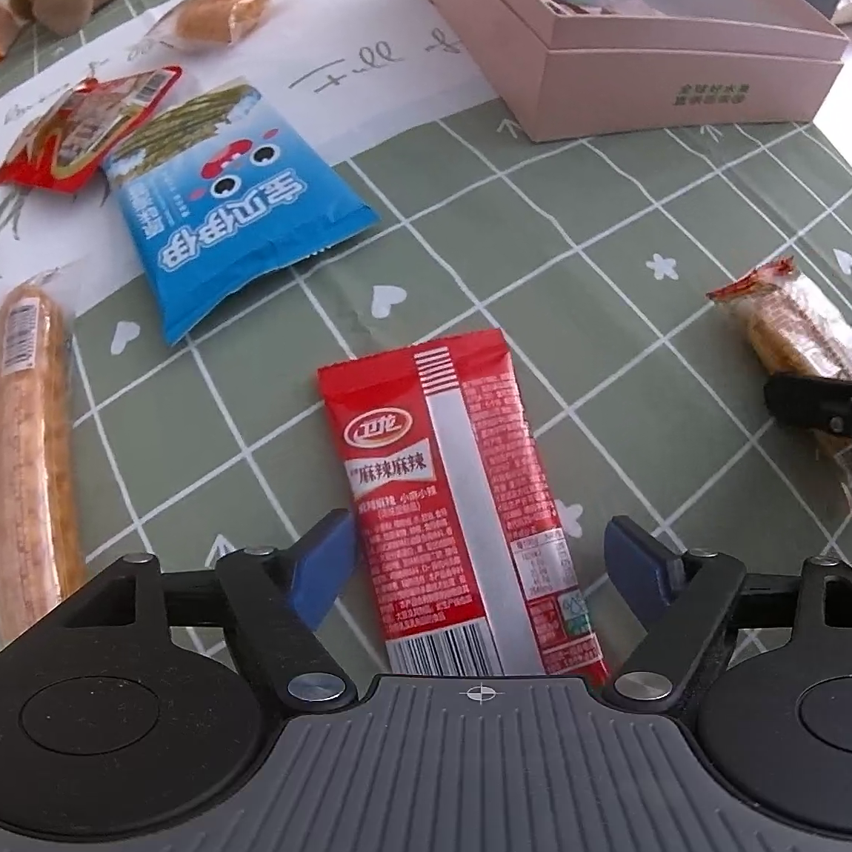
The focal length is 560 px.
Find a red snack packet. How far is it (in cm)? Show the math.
Location: (458, 519)
Endpoints: (366, 551), (553, 502)
Size in the image = √((553 - 366)² + (551 - 502)²) = 193 px
Physical size ≈ 5.6 cm
Depth = focal length · physical size / size in the image = 560 · 5.6 / 193 = 16.2 cm
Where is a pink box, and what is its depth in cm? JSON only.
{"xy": [738, 48], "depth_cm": 20.8}
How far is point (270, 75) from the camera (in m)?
0.256
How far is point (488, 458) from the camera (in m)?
0.162
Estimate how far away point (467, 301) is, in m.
0.200
